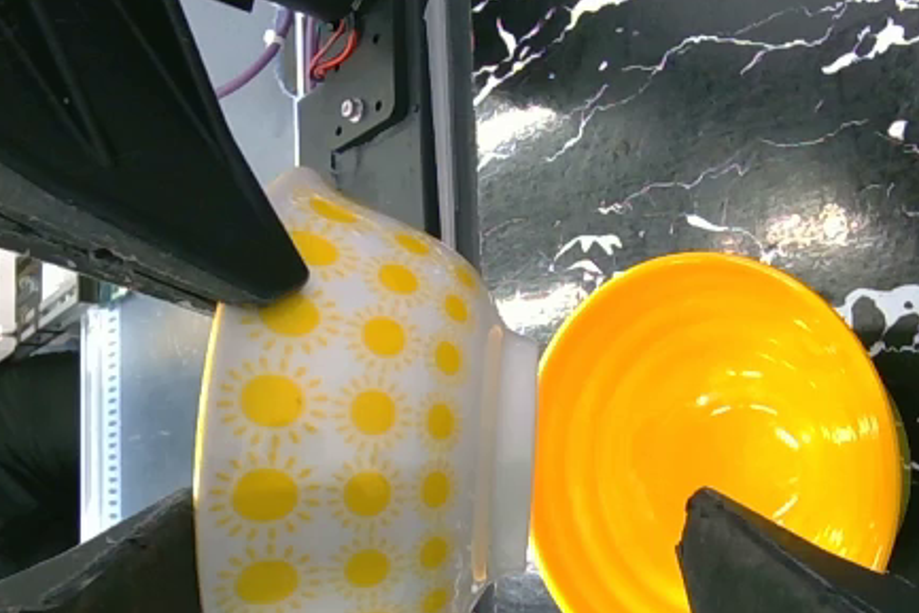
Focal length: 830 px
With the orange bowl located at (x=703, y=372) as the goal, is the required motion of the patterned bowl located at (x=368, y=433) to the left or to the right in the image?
Right.
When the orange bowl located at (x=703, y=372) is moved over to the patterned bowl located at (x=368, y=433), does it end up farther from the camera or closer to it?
Closer.
